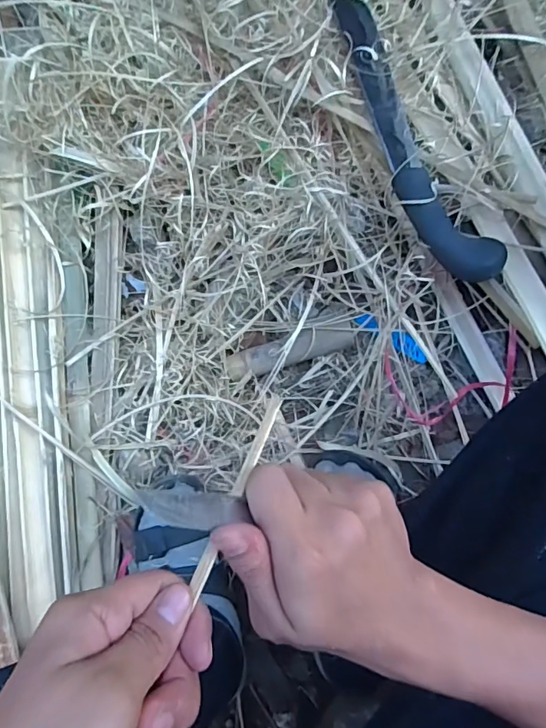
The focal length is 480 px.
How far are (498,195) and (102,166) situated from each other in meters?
0.463

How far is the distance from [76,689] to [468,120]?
25.16 inches

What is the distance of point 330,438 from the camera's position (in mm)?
584

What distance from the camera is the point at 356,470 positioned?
1.836 feet

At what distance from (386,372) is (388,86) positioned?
0.330 m

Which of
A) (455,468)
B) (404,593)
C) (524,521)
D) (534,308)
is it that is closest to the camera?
(404,593)

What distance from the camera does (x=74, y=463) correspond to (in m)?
0.584

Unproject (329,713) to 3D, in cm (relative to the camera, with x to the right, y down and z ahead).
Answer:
(5.9, 37.6, 50.0)

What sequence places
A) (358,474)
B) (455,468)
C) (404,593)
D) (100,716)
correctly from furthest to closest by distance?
1. (358,474)
2. (455,468)
3. (404,593)
4. (100,716)

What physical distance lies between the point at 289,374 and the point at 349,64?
0.370 meters

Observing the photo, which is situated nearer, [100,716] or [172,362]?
[100,716]

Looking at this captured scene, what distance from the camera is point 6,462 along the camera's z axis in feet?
1.838

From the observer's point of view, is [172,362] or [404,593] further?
[172,362]

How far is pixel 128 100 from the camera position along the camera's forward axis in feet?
1.948

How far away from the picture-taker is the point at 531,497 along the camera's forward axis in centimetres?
32.9

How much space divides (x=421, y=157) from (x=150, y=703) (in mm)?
548

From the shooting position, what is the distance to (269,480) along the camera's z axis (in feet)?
0.754

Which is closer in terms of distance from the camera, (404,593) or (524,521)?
(404,593)

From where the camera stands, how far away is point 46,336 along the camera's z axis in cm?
60.0

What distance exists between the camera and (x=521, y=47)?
56.3 cm

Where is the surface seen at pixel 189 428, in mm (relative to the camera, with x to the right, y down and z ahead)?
(-105, 81, 583)

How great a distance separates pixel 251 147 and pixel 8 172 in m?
0.317

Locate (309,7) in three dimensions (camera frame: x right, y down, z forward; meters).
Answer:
(0.044, -0.442, 0.611)
